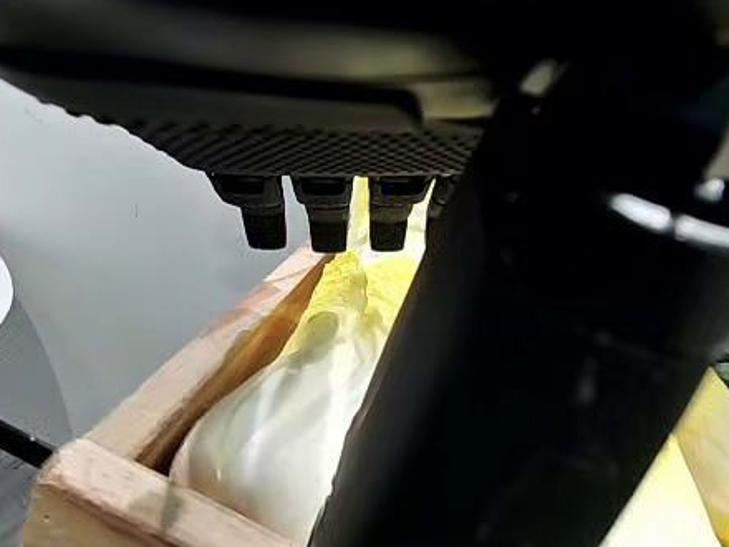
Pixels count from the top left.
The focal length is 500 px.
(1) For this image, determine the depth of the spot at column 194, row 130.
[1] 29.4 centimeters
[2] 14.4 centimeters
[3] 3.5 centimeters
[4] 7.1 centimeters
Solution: 4
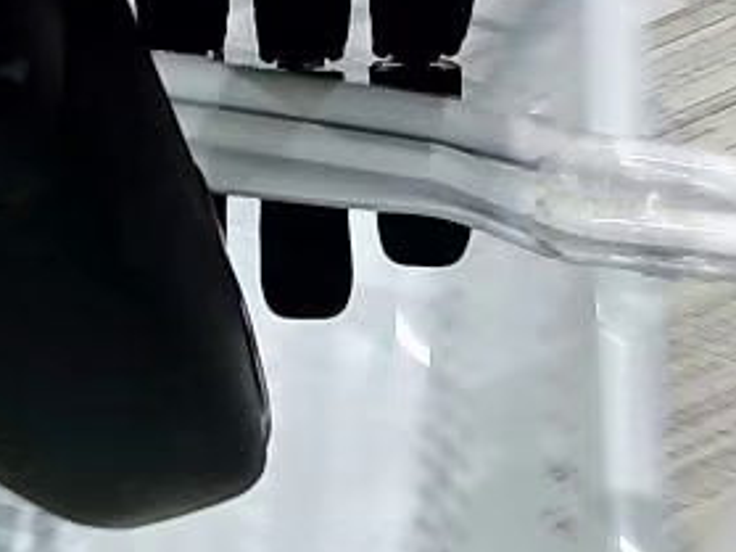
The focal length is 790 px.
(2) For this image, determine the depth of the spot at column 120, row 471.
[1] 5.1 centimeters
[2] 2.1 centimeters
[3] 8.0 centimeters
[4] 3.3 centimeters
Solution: 3
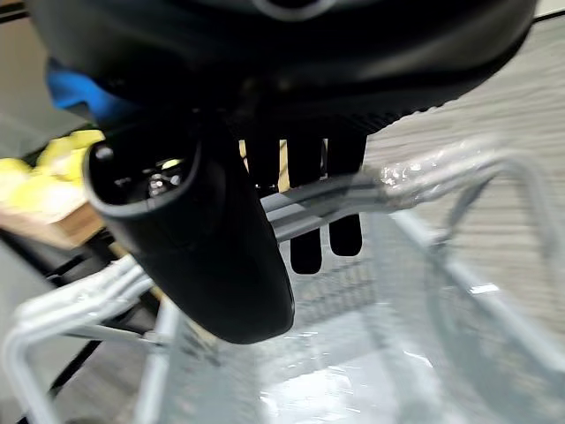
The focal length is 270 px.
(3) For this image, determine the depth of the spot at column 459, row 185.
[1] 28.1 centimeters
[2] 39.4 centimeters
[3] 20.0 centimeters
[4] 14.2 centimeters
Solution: 4
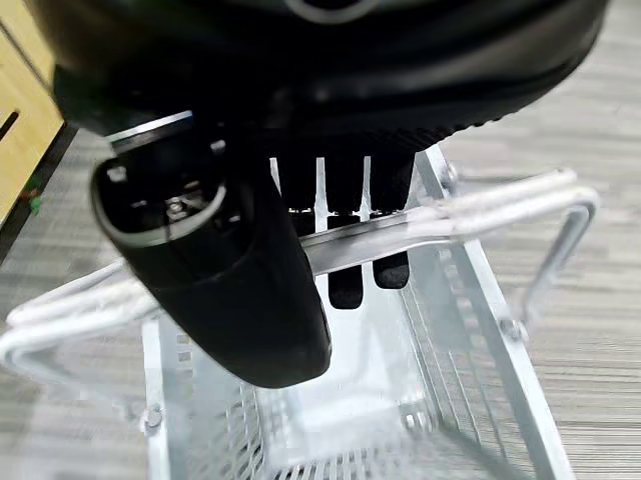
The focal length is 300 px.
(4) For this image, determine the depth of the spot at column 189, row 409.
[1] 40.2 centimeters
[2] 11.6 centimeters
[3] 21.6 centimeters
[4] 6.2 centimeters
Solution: 3
